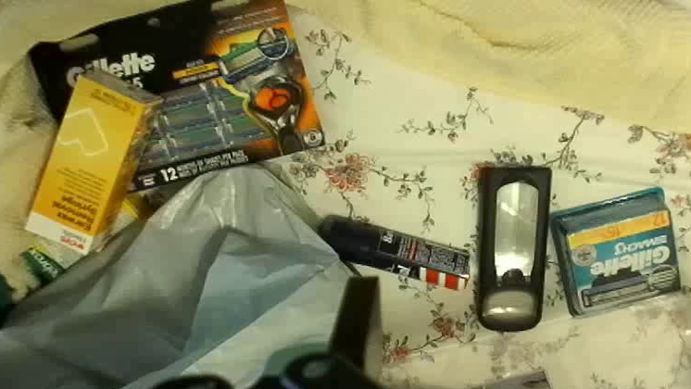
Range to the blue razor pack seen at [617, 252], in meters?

0.548 meters.

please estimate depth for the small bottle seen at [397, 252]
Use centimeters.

58.7 centimeters.

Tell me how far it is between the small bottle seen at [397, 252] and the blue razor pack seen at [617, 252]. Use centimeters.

18.7 centimeters.

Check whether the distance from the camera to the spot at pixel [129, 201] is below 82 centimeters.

Yes.

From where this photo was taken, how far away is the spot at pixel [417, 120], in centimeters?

56.2 centimeters.

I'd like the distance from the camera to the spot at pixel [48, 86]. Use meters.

0.566 meters.

